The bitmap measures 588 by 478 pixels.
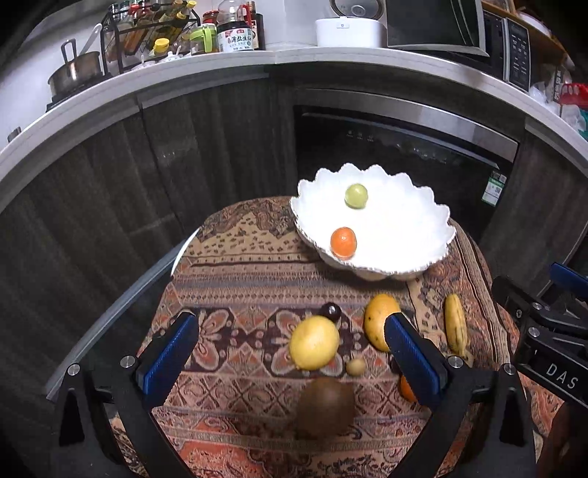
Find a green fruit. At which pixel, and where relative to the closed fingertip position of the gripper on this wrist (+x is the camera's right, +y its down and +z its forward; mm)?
(355,196), offset (126, -139, 289)

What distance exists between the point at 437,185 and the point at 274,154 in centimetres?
47.1

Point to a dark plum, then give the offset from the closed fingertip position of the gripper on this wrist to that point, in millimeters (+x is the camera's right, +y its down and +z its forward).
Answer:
(330, 311), offset (49, 43, 144)

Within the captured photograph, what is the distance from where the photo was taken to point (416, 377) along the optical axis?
0.069 metres

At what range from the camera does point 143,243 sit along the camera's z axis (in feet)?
1.303

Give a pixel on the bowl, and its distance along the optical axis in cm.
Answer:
(375, 235), 39.0 cm

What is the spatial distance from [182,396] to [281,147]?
67.0 cm

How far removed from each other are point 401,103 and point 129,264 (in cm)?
68.3

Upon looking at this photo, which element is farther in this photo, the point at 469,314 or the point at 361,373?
the point at 469,314

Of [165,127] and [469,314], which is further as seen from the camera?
[165,127]

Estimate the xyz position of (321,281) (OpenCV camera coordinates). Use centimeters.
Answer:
(4.6, 4.7, 33.5)

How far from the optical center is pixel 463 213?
44.8cm

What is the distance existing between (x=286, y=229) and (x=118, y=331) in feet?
1.479

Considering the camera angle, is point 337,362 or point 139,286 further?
point 139,286

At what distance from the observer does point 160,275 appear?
1.502 feet

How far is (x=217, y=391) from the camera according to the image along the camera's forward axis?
0.220 metres

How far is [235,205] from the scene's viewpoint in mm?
485

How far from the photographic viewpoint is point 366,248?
1.207 ft

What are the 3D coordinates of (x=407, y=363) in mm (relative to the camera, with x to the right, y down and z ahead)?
(50, 48, 79)

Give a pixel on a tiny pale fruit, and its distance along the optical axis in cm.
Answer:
(355, 367), 22.3 cm

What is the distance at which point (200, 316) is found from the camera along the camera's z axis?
0.969 feet

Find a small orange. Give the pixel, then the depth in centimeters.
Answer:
[344, 242], 33.2 centimeters
